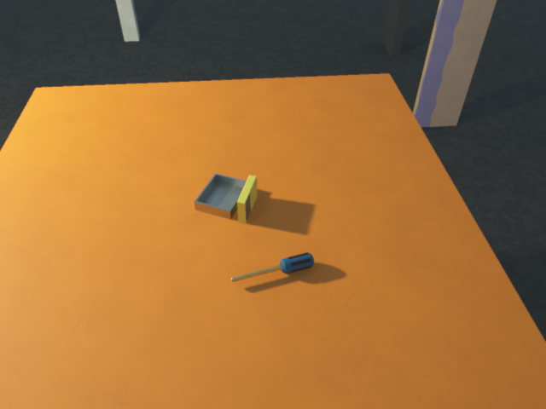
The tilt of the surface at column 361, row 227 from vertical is 90 deg.
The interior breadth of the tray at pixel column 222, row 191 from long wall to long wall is 5.0 cm.
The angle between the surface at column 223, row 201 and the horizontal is 0 deg.
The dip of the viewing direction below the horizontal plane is 43 deg.
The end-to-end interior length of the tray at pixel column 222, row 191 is 6.2 cm.
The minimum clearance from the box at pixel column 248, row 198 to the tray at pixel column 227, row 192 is 0.5 cm.
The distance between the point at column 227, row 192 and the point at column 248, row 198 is 6.5 cm.
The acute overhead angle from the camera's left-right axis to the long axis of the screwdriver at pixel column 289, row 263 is 18 deg.
